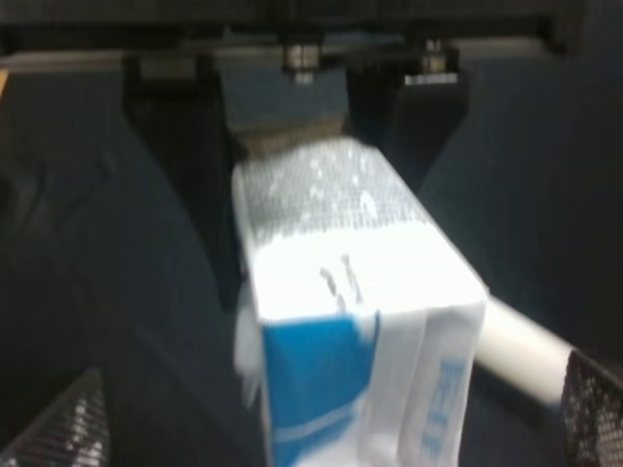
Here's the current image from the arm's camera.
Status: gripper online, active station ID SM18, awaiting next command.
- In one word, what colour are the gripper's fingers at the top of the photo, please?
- Black
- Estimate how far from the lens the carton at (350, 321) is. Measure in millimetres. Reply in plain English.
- The camera is separated from the carton at (350, 321) by 92 mm.
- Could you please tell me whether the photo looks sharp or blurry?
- The photo looks blurry, with soft edges and little fine detail.
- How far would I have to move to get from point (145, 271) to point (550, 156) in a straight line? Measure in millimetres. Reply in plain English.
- The Euclidean distance from point (145, 271) to point (550, 156) measures 360 mm.
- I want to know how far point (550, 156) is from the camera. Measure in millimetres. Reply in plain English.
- Seen from the camera, point (550, 156) lies at a depth of 531 mm.
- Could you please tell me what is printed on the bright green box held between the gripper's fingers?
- The box between the fingers is actually white and blue rather than green, and its printing is too blurry to read.
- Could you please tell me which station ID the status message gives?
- Station ID SM18
